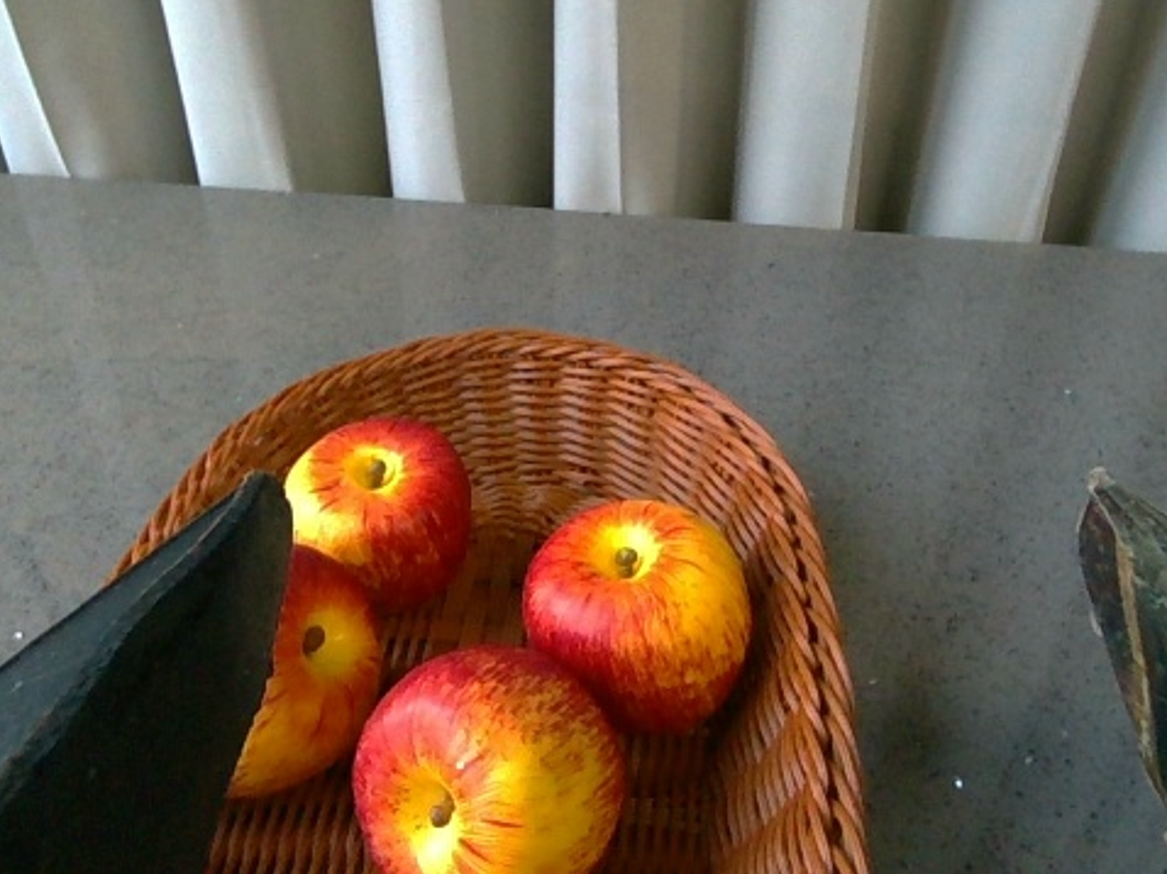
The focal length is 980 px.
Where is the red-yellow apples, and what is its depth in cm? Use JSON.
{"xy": [640, 606], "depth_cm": 29.0}
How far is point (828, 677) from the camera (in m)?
0.284
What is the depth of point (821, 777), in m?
0.257
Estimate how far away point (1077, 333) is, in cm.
58.1
